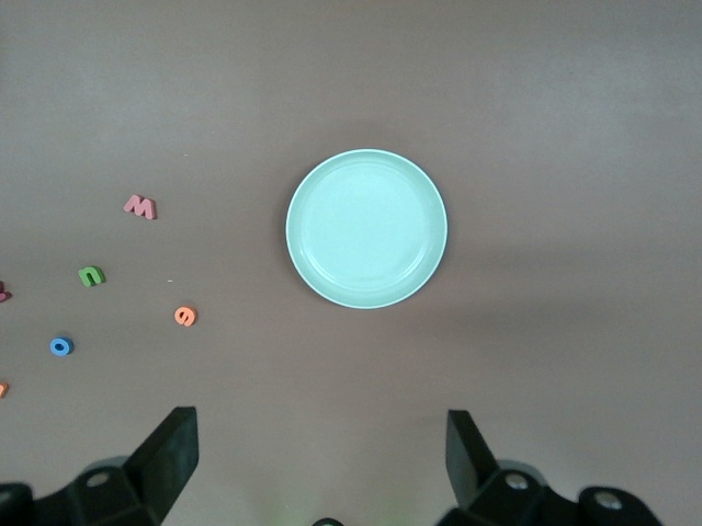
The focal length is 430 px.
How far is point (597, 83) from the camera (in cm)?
51.5
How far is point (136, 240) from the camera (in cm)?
54.0
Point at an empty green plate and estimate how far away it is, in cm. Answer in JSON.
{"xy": [366, 228], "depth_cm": 54.3}
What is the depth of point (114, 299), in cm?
55.7
